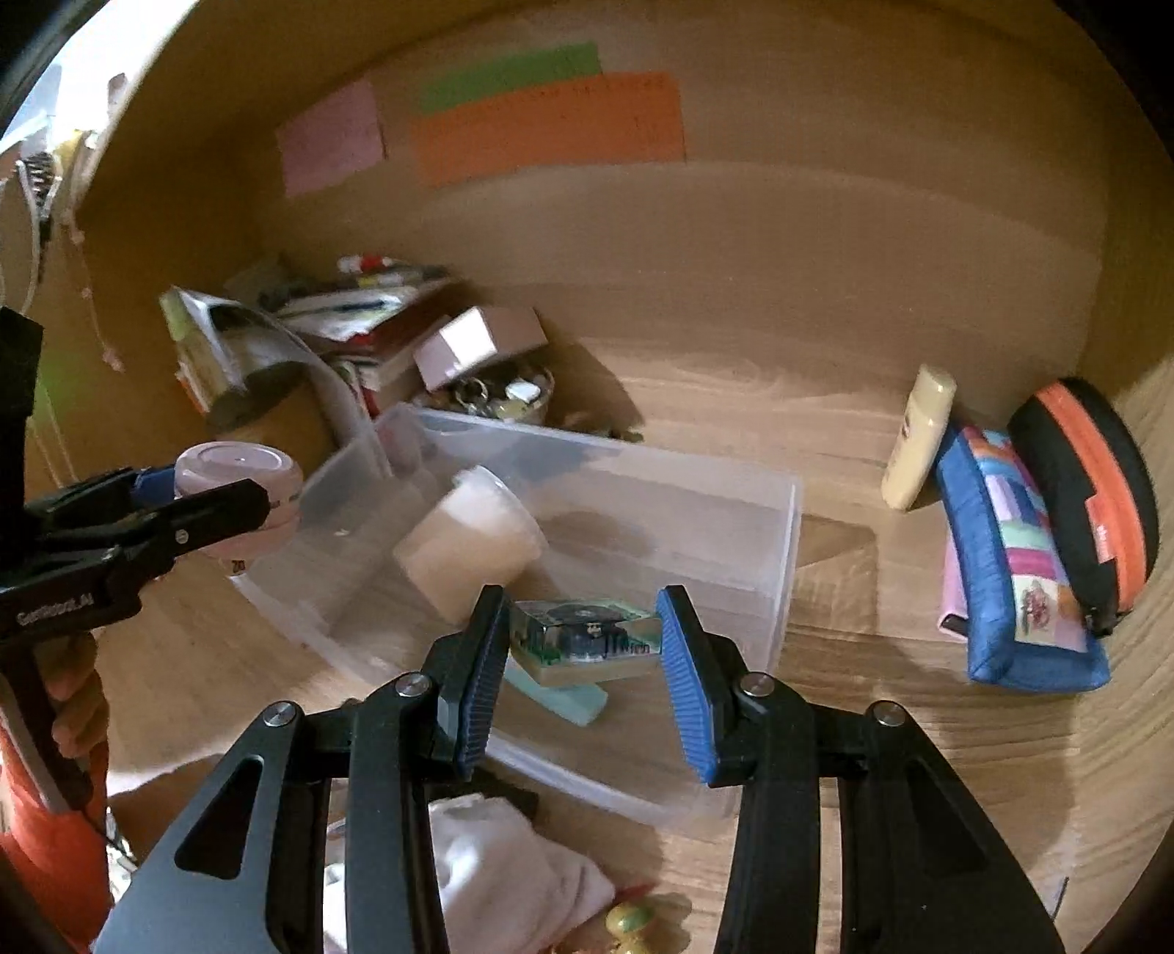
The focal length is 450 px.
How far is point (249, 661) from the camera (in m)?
0.228
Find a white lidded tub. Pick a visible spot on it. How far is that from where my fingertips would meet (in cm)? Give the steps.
Where the fingertips would meet: at (584, 613), depth ≈ 12.9 cm
White lidded tub: at (470, 544), depth ≈ 21.4 cm
Ahead = object depth - fingertip depth = 21.4 - 12.9 = 8.5 cm
Right of the fingertips ≈ -5.5 cm
Down from the fingertips ≈ -0.9 cm
Distance = √(ahead² + right² + down²) = √(8.5² + (-5.5)² + (-0.9)²) = 10.2 cm
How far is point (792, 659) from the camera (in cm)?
20.5
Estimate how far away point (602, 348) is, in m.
0.337
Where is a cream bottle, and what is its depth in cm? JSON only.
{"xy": [918, 441], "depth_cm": 22.7}
